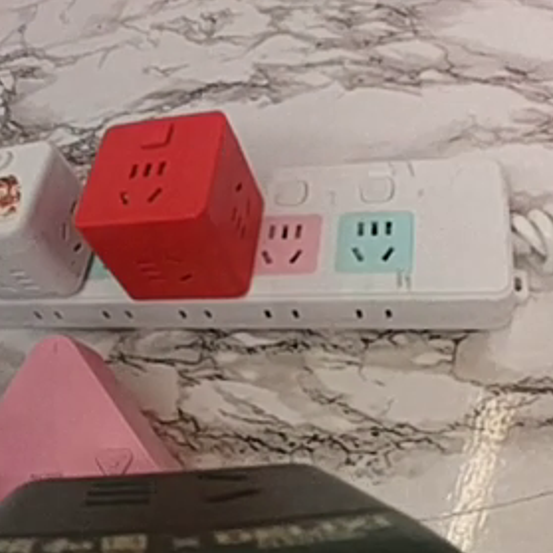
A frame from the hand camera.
For grasp planning purposes, which is wider in reality, the red cube at pixel (169, 211) or the pink socket block at pixel (288, 244)?
A. the pink socket block B. the red cube
B.
If the robot picked up the red cube at pixel (169, 211), which horizontal direction would it need to carry it to reach the pink socket block at pixel (288, 244)?
A. left B. right
B.
To get the white cube at pixel (6, 224) over to the red cube at pixel (169, 211), would it have to go right or left in the image?
A. left B. right
B.
